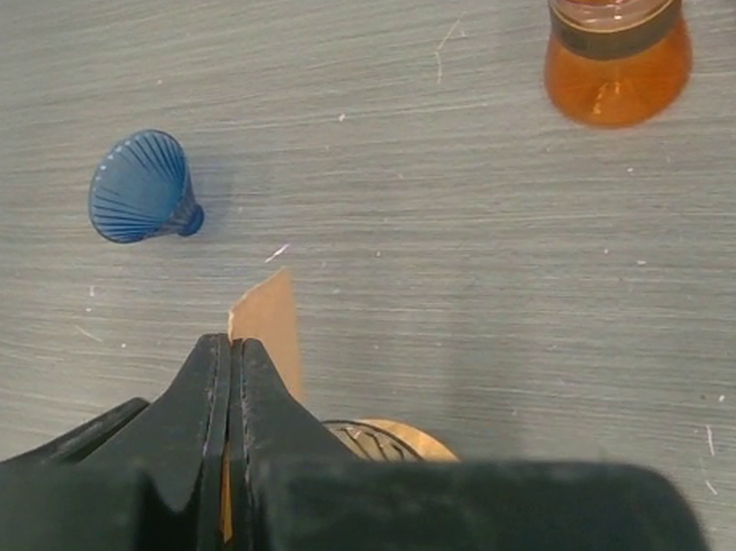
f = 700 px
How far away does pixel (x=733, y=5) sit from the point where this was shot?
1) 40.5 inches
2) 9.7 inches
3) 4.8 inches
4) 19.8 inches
4
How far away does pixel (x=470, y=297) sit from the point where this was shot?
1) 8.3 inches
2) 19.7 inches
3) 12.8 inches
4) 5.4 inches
2
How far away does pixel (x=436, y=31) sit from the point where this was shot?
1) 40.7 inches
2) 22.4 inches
2
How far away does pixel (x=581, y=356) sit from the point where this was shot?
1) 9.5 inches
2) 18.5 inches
2
